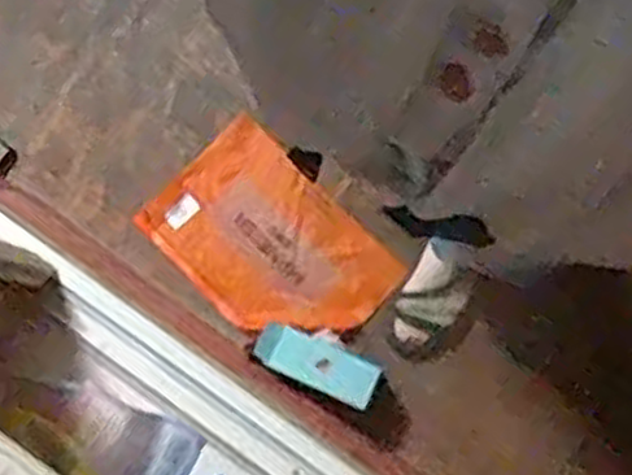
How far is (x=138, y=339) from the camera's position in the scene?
117.9 centimetres

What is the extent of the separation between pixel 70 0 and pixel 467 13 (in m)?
1.276

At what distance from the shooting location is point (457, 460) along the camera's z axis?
126.7 cm

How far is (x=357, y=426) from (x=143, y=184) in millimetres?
482

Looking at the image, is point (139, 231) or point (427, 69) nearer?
point (427, 69)

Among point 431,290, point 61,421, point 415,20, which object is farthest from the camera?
point 431,290

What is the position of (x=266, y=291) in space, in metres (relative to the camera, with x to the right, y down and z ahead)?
(-0.070, 0.077, 1.325)

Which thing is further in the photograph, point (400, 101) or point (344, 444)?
point (344, 444)

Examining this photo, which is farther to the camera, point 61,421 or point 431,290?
point 431,290

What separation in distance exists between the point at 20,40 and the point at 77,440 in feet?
2.210

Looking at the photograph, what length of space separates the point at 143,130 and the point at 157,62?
111mm

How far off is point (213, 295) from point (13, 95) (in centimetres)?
44.0

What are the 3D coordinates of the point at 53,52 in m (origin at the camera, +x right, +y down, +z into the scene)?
(-0.403, -0.285, 1.427)

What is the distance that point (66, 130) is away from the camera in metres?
1.414

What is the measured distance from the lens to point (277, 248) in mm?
1348

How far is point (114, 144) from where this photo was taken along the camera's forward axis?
1.412 metres

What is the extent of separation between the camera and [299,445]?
1.132m

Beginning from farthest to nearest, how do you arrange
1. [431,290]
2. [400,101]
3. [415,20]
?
[431,290] > [400,101] > [415,20]

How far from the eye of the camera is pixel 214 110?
55.61 inches

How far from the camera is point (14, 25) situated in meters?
1.417

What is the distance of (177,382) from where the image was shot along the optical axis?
1169 mm

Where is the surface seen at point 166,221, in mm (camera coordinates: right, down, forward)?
(-220, -24, 1372)

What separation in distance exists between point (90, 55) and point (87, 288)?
1.468 ft
